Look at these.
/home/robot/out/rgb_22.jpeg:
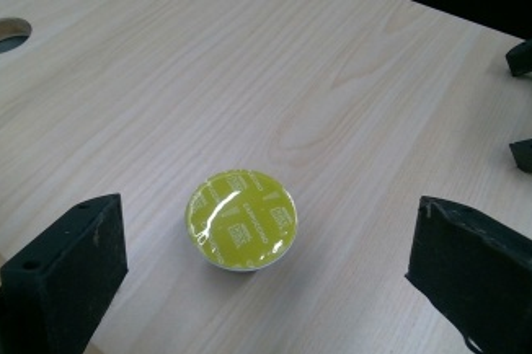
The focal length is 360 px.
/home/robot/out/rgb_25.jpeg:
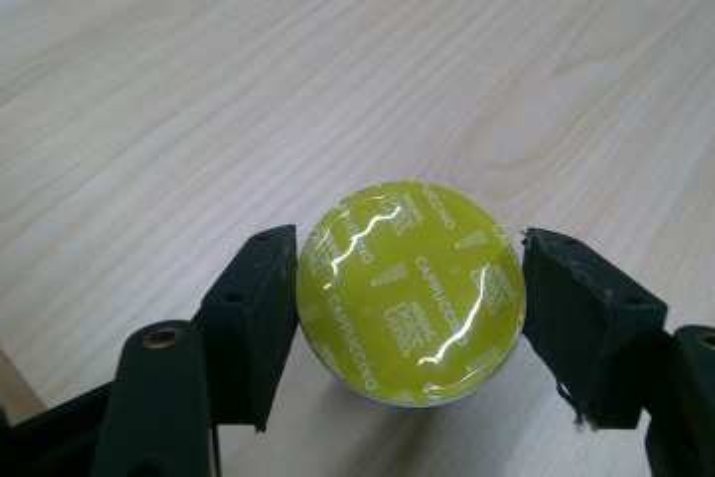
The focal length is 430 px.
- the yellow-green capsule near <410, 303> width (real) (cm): 4.6
